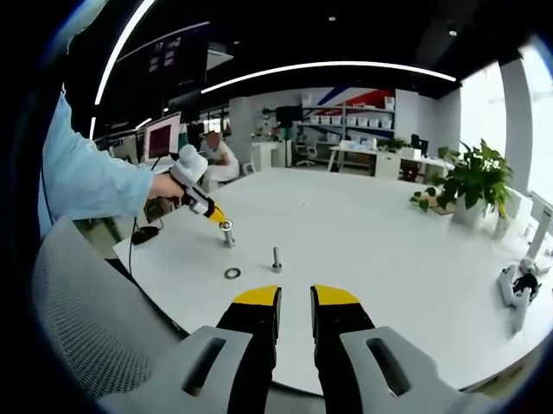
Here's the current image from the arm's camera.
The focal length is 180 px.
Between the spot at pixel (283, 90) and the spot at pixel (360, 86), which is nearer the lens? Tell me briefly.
The spot at pixel (360, 86), I think.
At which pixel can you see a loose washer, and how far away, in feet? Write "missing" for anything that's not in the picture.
(232, 272), 1.2 ft
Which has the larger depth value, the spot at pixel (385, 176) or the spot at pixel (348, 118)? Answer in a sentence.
The more distant is the spot at pixel (348, 118).
